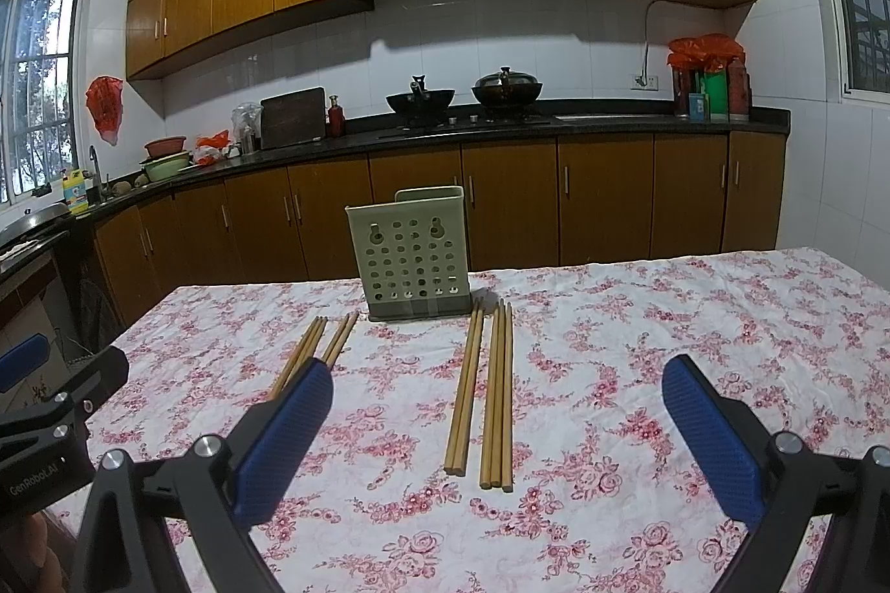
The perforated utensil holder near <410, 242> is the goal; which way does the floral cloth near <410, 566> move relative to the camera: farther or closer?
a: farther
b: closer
a
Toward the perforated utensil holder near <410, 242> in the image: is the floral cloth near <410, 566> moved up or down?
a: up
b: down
a
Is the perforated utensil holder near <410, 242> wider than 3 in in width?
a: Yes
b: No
a
